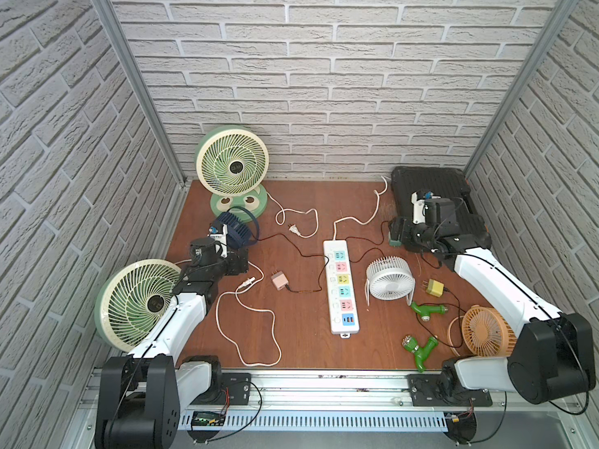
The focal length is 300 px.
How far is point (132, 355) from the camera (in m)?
0.441
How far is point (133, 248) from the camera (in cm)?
95.1
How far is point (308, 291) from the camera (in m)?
0.925
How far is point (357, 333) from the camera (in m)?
0.844
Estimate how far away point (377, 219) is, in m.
1.102
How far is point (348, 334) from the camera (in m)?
0.837
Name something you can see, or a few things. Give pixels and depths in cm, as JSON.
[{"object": "pink usb charger", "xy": [279, 278], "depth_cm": 92.7}, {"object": "green toy drill", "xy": [407, 344], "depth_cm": 80.1}, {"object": "thin black fan cable", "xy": [271, 236], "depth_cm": 102.0}, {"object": "white power strip cable", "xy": [381, 193], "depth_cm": 118.2}]
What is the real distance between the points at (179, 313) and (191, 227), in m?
0.582
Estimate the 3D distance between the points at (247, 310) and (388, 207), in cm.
63.6
